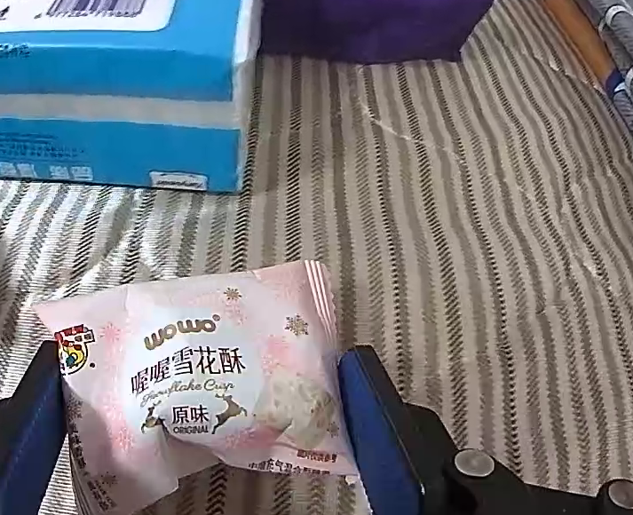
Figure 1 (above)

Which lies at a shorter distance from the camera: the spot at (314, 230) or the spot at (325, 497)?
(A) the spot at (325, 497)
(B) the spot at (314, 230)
A
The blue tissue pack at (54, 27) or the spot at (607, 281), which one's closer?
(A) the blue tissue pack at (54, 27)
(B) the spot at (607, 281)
A
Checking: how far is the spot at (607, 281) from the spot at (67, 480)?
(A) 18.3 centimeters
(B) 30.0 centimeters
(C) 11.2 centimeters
A
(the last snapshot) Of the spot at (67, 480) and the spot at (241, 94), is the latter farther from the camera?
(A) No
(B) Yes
B
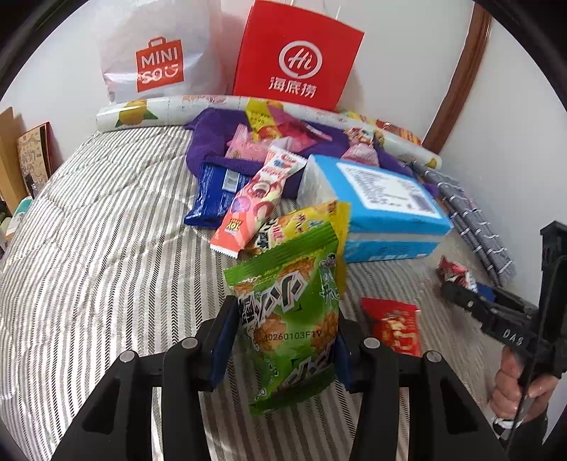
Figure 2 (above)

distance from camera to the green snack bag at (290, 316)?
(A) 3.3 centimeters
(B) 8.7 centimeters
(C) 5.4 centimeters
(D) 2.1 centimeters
B
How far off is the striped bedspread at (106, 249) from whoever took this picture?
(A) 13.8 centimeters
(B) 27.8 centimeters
A
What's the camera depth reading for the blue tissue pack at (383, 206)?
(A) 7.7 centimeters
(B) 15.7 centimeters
B
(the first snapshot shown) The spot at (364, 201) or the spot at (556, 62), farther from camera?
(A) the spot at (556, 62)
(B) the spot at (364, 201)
A
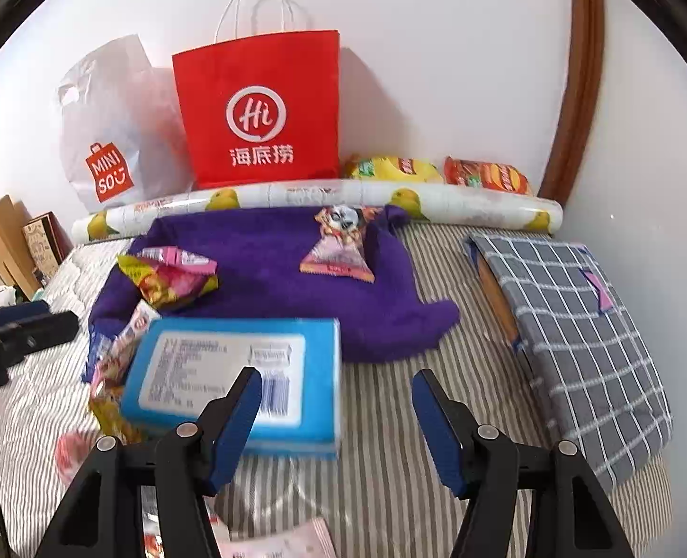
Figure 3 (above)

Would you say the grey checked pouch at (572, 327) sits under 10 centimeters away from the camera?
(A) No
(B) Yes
A
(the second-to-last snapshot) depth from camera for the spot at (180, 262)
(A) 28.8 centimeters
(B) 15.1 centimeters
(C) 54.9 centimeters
B
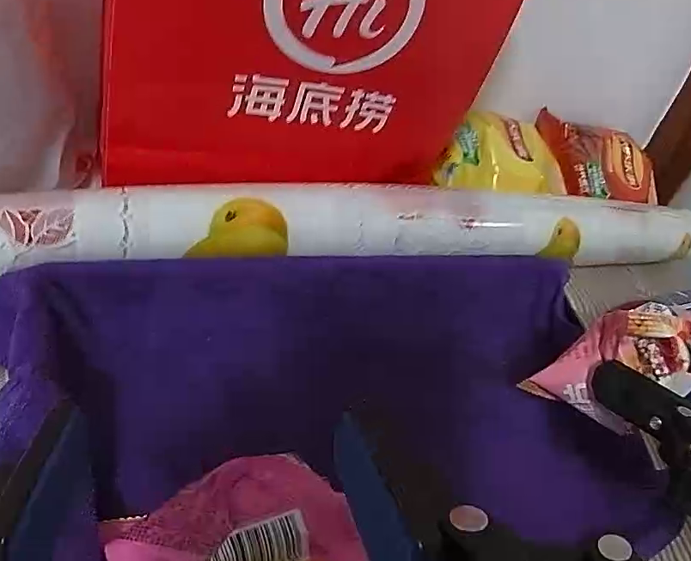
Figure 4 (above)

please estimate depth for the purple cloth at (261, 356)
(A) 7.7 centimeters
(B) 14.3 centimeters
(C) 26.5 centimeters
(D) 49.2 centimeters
C
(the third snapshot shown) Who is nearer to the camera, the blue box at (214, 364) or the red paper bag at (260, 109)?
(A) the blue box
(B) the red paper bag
A
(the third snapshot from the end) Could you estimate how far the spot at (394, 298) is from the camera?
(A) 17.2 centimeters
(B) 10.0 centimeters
A
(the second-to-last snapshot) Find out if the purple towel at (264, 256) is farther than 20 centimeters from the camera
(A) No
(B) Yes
B
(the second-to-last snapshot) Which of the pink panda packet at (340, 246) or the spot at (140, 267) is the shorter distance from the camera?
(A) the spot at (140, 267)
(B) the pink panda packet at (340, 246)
A
